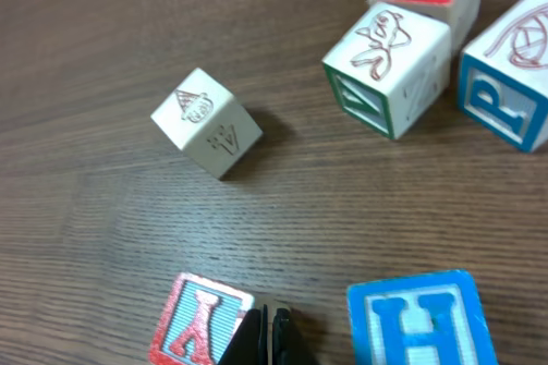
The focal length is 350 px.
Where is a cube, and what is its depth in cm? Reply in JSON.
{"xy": [387, 61], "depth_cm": 11.4}
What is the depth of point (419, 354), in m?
0.081
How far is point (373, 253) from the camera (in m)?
0.123
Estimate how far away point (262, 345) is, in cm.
7.4
